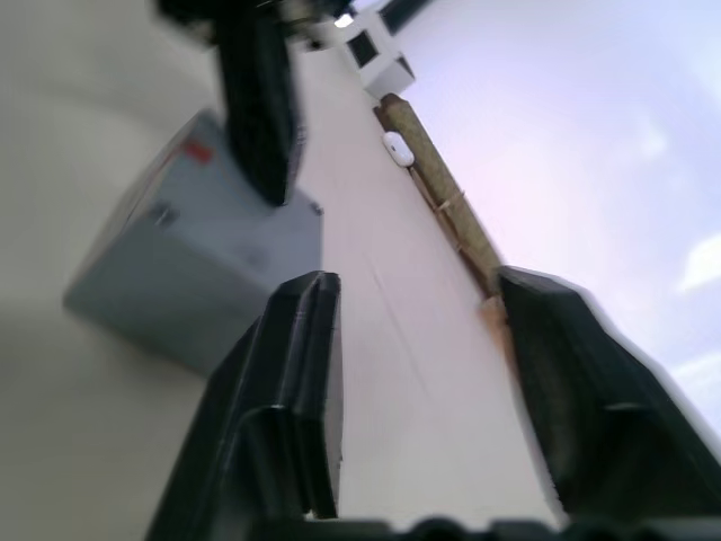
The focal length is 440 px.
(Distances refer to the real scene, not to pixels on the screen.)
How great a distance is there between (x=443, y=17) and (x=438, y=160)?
0.301 meters

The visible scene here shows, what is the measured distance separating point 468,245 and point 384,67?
0.314m

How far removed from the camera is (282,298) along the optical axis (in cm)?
7.7

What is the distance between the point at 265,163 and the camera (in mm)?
160

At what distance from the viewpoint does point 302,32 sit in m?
0.181

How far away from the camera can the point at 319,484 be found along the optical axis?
0.066 m

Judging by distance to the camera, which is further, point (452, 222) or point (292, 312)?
point (452, 222)

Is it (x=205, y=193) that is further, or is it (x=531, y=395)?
(x=205, y=193)

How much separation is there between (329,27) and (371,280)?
0.582 ft

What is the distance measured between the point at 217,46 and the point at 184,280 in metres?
0.094

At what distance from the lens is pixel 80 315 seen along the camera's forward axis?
0.125m

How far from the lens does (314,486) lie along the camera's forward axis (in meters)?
0.066

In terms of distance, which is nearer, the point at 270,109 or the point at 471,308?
the point at 270,109

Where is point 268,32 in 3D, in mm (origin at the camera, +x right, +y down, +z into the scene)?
(-33, -85, 159)

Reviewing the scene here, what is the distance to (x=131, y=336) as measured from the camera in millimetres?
134

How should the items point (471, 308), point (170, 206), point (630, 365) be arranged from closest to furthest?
point (630, 365) → point (170, 206) → point (471, 308)

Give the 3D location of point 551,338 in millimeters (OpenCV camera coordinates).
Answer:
(31, 12, 72)

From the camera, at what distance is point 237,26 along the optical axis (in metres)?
0.158

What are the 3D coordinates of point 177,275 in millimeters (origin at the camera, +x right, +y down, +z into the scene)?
(-52, 2, 125)

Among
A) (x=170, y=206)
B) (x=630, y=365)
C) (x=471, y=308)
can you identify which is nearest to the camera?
(x=630, y=365)

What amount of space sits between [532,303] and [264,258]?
8.7cm

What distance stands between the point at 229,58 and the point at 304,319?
12.8cm

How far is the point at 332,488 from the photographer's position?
6.8cm
